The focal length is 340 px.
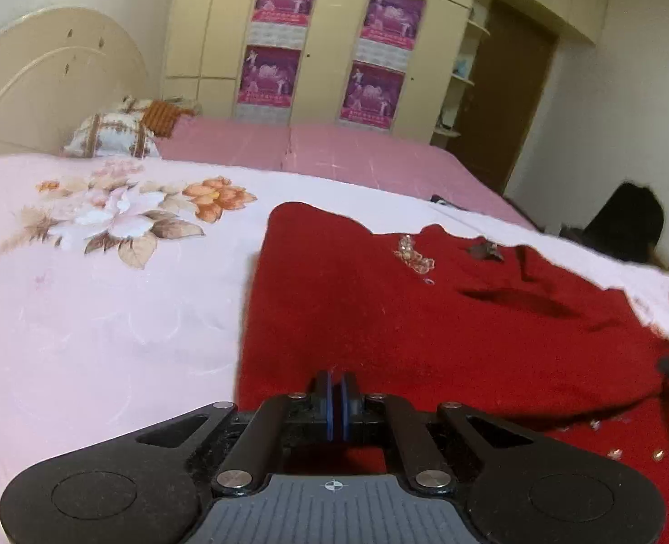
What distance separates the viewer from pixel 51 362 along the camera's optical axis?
0.414 ft

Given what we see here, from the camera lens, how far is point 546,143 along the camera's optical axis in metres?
2.816

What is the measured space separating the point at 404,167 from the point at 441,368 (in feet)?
4.436

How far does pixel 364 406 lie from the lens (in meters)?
0.099

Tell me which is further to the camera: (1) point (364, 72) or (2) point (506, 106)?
(2) point (506, 106)

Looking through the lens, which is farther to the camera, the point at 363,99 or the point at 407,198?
the point at 363,99

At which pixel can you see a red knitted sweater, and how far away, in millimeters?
(424,326), 184 millimeters

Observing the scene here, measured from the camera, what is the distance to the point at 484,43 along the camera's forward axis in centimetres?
240.9

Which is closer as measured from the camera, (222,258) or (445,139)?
(222,258)

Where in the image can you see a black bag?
(623, 221)

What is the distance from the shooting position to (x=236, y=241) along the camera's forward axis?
24.8 cm

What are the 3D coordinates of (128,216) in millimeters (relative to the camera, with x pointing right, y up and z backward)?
(-169, 49, -243)

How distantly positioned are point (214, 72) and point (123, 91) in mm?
786

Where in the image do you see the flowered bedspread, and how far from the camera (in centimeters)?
[108, 326], 15.7 centimeters

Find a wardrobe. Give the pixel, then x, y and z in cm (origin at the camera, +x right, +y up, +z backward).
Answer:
(324, 54), at (-6.8, 156.9, -208.7)

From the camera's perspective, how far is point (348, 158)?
1304 mm

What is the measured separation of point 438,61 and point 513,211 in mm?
1603

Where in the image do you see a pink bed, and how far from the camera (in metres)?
(334, 153), 1.317 metres

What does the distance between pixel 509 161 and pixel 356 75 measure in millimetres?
1950

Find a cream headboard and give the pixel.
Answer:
(40,85)

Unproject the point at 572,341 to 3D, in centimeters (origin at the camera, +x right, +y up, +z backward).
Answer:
(18.3, -4.9, -21.1)

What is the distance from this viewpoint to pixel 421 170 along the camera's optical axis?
1.415 meters

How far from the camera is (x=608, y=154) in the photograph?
79.79 inches
